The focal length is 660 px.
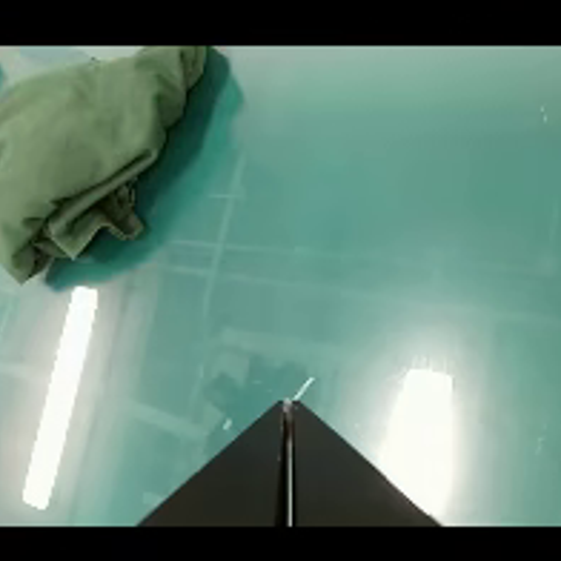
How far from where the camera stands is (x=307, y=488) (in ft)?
0.41

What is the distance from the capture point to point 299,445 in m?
0.14

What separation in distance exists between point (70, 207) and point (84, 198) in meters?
0.01

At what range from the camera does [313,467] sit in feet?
0.42

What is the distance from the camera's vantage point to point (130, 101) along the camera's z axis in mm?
470

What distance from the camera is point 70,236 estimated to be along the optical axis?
484 millimetres

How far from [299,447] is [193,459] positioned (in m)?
0.31

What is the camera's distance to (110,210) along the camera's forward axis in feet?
1.64

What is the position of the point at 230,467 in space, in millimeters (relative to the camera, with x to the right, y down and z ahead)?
(-10, 36, 124)

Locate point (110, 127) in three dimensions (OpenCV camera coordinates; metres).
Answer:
(-0.121, -0.109, 0.470)

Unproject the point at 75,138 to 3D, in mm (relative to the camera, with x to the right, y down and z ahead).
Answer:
(-146, -101, 468)

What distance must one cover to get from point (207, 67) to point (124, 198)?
0.12m

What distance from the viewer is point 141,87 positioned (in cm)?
46.7

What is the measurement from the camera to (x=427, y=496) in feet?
1.14

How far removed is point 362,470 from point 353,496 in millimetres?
12

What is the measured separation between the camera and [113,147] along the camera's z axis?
0.47 meters
